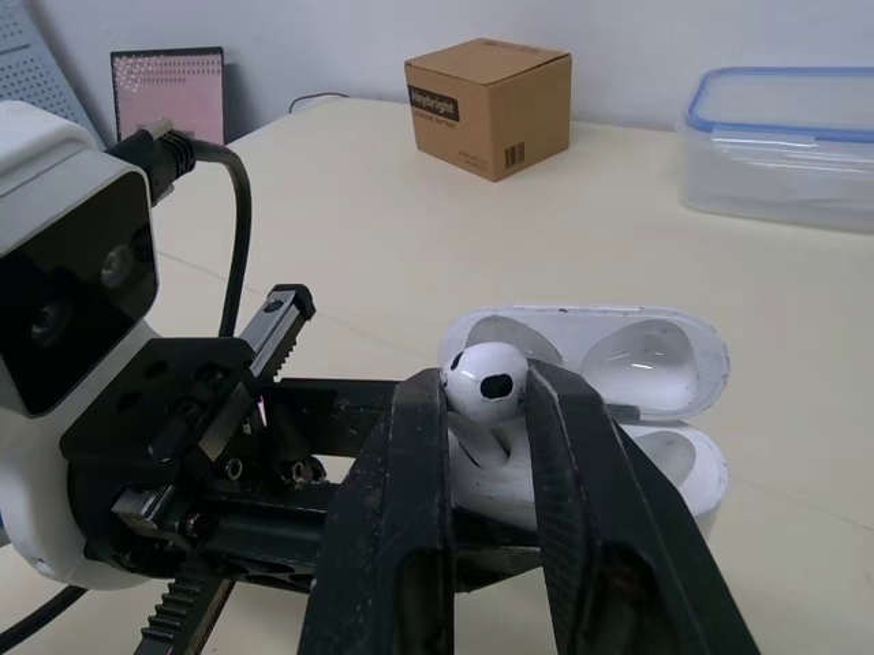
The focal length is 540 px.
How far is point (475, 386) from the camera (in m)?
0.09
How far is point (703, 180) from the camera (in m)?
0.42
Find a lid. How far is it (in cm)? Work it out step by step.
Pixel: (657, 360)
Edge pixels: (470, 312), (724, 383)
Size in pixels = sqrt((724 - 470)**2 + (383 - 312)**2) = 264 px
Real size ~ 4.8 cm
Depth = focal length * real size / size in pixels = 540 * 4.8 / 264 = 9.8 cm
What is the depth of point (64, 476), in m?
0.12
